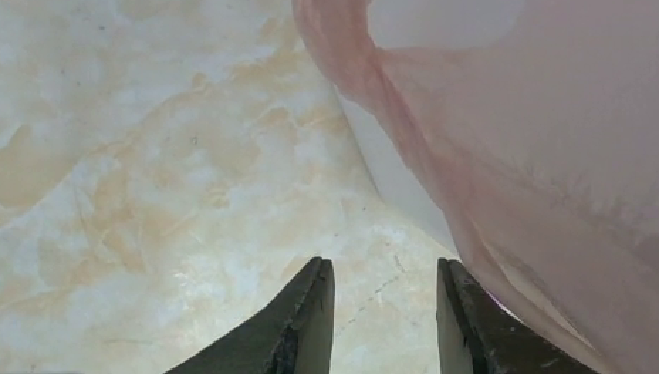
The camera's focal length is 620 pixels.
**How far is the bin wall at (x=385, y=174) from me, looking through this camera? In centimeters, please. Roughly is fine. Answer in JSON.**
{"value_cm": 28}

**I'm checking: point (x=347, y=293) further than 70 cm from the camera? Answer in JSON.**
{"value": false}

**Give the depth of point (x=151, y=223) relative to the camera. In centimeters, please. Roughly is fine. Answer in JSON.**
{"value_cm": 27}

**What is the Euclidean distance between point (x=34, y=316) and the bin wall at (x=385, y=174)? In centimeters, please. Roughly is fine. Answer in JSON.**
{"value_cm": 16}

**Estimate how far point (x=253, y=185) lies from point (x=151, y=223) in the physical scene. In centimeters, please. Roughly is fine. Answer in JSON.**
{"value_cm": 5}

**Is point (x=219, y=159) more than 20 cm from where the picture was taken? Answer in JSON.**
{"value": true}

